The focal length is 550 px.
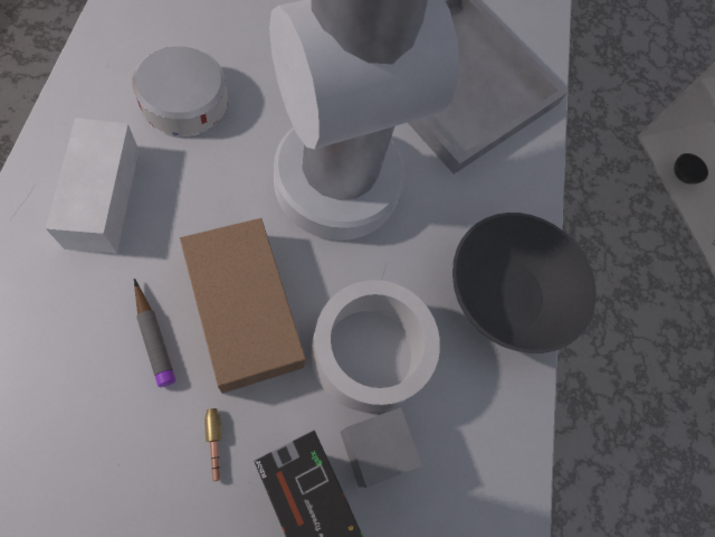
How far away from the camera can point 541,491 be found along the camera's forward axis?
45.5cm

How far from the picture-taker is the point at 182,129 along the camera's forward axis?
0.516m

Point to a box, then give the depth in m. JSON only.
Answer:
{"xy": [241, 304], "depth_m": 0.440}

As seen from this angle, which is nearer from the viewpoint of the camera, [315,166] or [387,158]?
[315,166]

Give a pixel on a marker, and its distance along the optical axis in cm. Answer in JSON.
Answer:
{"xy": [153, 340], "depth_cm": 44.2}

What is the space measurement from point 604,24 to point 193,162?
1.879 m

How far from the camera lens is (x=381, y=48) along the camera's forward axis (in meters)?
0.327

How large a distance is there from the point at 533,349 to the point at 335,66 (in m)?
0.278

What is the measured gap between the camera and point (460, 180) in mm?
556

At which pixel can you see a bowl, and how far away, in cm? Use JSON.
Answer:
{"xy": [524, 283], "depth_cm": 51.9}

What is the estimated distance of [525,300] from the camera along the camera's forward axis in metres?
0.512

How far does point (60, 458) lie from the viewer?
41.6 cm

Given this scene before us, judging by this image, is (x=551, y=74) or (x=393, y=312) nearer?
(x=393, y=312)

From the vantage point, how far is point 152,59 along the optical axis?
1.692 ft

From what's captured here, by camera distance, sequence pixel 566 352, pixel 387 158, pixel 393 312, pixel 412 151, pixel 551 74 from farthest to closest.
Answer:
1. pixel 566 352
2. pixel 551 74
3. pixel 412 151
4. pixel 387 158
5. pixel 393 312

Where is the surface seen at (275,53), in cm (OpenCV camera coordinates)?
(-5.8, -15.2, 38.7)

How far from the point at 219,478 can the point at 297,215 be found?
0.741 feet

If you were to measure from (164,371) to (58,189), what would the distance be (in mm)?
174

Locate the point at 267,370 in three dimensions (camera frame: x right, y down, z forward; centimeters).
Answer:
(-7.0, 7.9, 42.4)

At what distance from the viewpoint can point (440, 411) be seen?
468 millimetres
